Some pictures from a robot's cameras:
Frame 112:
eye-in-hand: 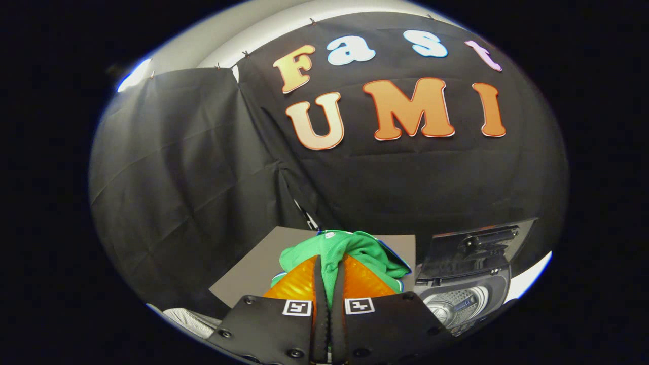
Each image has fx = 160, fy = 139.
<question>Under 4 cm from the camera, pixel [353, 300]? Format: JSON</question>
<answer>{"estimate": false}</answer>
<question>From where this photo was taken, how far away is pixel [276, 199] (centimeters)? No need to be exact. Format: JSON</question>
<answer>{"estimate_cm": 95}</answer>
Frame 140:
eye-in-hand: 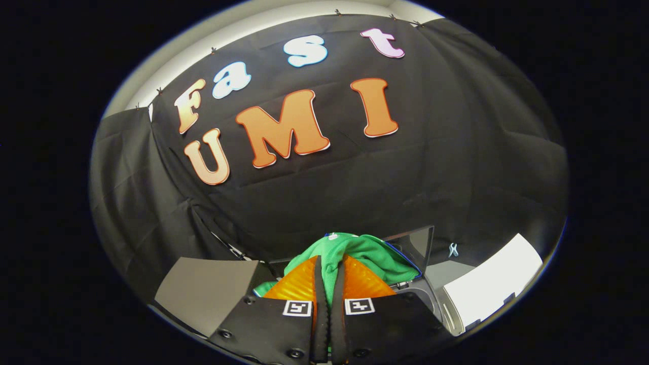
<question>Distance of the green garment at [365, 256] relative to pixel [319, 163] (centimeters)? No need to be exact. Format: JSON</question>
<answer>{"estimate_cm": 62}</answer>
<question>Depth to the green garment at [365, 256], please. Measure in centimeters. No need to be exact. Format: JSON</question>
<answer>{"estimate_cm": 14}</answer>
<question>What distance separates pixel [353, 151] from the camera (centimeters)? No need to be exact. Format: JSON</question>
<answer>{"estimate_cm": 71}</answer>
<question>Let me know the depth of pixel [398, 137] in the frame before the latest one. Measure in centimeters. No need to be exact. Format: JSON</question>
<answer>{"estimate_cm": 65}</answer>
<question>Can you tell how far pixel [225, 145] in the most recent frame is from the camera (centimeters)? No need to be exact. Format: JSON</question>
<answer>{"estimate_cm": 66}</answer>
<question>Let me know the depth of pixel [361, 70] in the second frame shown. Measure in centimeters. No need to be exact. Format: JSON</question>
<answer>{"estimate_cm": 55}</answer>
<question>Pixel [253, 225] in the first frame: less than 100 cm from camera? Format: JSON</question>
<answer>{"estimate": true}</answer>
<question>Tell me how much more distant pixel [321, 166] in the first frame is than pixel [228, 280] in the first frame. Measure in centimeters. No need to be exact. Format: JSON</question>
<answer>{"estimate_cm": 59}</answer>
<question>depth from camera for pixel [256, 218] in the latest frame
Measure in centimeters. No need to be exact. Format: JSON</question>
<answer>{"estimate_cm": 86}</answer>
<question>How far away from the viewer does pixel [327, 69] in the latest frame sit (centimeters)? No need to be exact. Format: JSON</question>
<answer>{"estimate_cm": 55}</answer>
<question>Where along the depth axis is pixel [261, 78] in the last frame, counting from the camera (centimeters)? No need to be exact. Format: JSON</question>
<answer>{"estimate_cm": 55}</answer>
